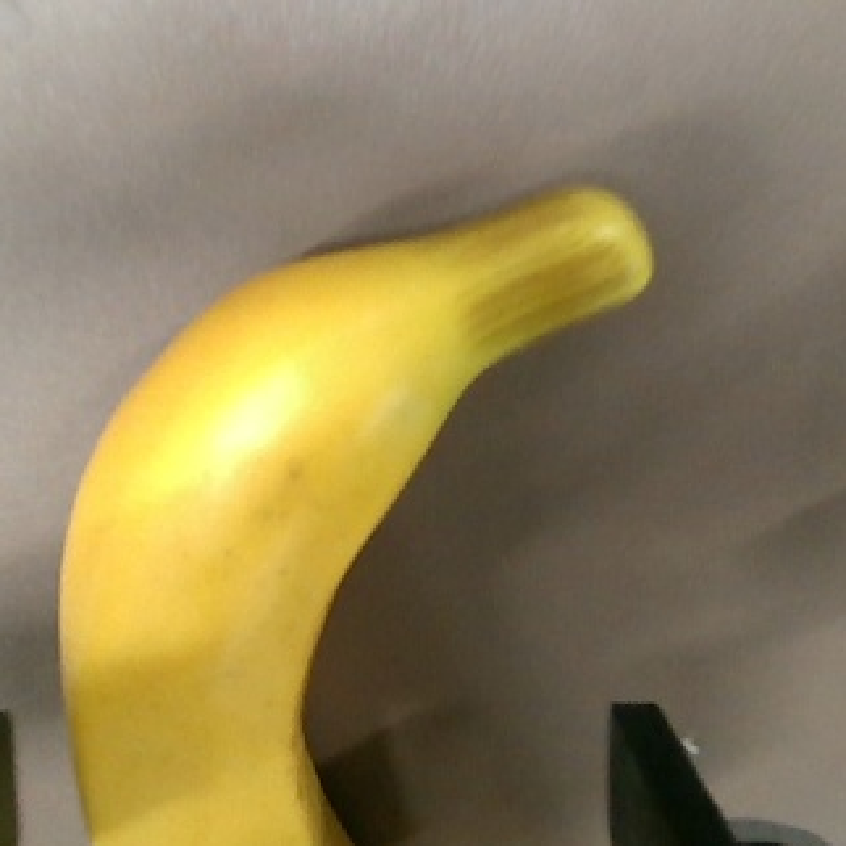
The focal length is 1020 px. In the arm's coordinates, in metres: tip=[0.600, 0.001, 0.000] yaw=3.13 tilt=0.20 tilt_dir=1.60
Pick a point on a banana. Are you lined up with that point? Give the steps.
Banana: pixel (243, 479)
Going straight down, the gripper lands at: (317, 732)
Error right in the image: about -0.006 m
Error up in the image: about 0.056 m
Image right, in the arm's axes = (cos(yaw), sin(yaw)) = (cos(3.13), sin(3.13)) = (-1.000, 0.012)
Image up, in the arm's axes = (-sin(yaw), cos(yaw)) = (-0.012, -1.000)
Move = error right * image right + error up * image up = -0.006 * (-1.000, 0.012) + 0.056 * (-0.012, -1.000) = (0.005, -0.056) m
New position = tip + move = (0.600, 0.001) + (0.005, -0.056) = (0.605, -0.055) m
Distance to move = sqrt(0.005^2 + (-0.056)^2) = 0.056 m
Lined up (within 0.02 m)? 0.056 >= 0.02, so no
